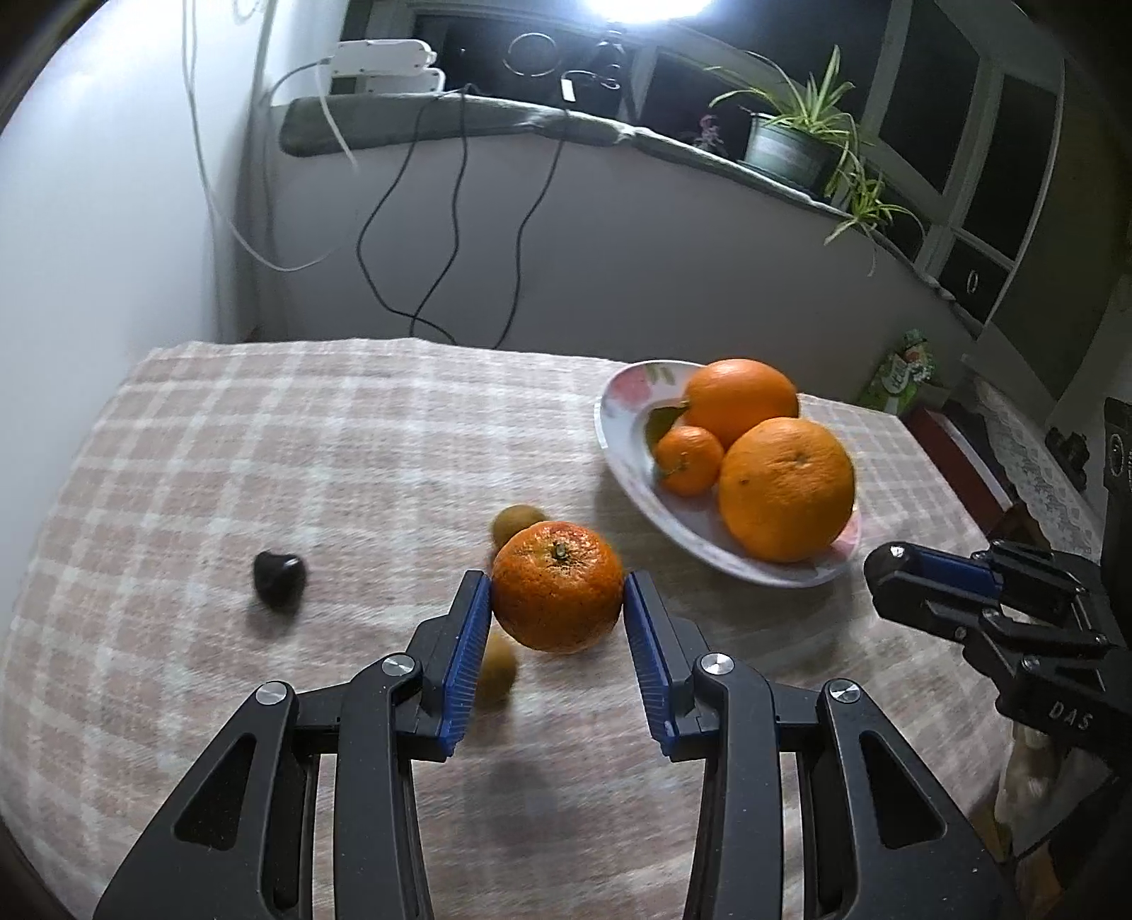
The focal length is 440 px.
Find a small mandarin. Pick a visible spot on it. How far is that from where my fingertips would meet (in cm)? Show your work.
Where the fingertips would meet: at (557, 584), depth ≈ 13.1 cm
Small mandarin: at (688, 461), depth ≈ 21.7 cm
Forward = object depth - fingertip depth = 21.7 - 13.1 = 8.6 cm
Right of the fingertips ≈ 6.7 cm
Down from the fingertips ≈ -4.0 cm
Straight-line distance = √(forward² + right² + down²) = √(8.6² + 6.7² + (-4.0)²) = 11.6 cm
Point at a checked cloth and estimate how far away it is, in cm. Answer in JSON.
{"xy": [282, 439], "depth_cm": 20.8}
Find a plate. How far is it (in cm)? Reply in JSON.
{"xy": [623, 395], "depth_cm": 25.4}
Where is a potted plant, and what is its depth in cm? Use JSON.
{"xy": [792, 142], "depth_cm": 46.3}
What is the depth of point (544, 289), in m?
0.564
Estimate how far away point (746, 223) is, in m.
0.520
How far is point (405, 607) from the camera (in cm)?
16.6
